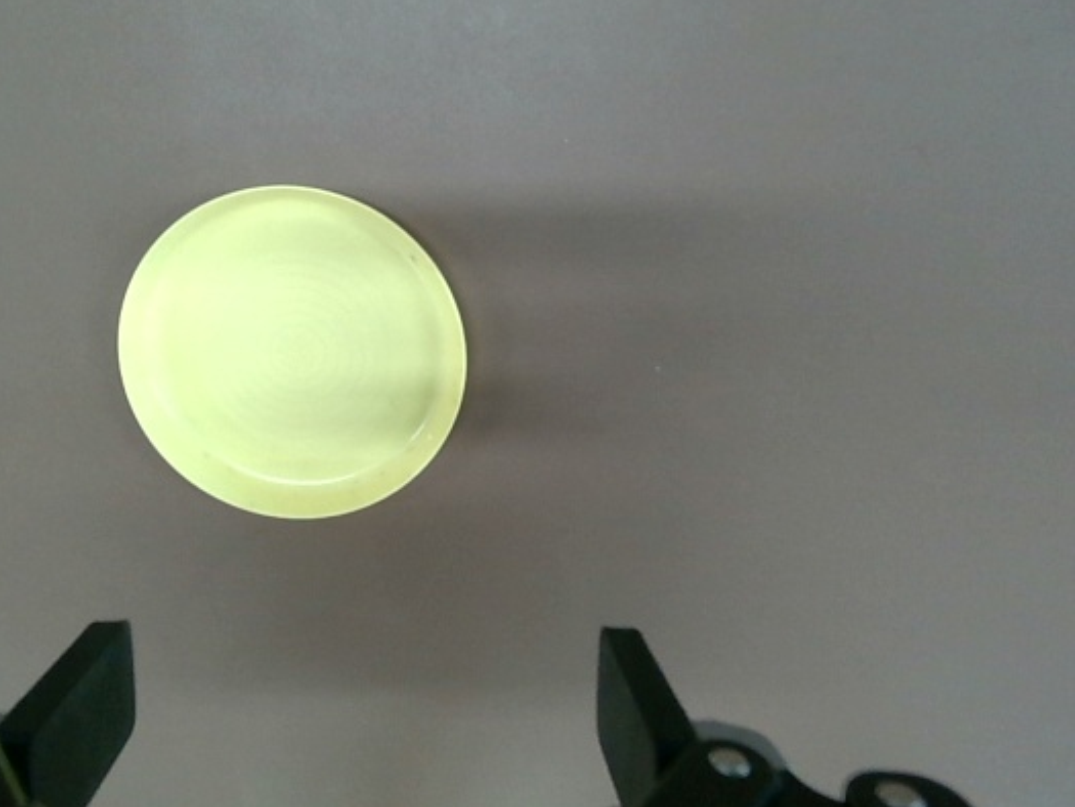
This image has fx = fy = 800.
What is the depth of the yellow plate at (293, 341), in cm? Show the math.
Real size ≈ 18.8 cm
Edges: (119, 352), (463, 352)
Size in the image = 463 − 119 = 344 px
Distance from the camera = focal length × real size / size in the image = 800 × 18.8 / 344 = 43.7 cm
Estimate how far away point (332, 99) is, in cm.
39.9
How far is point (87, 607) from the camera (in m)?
0.491
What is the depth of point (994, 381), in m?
0.432
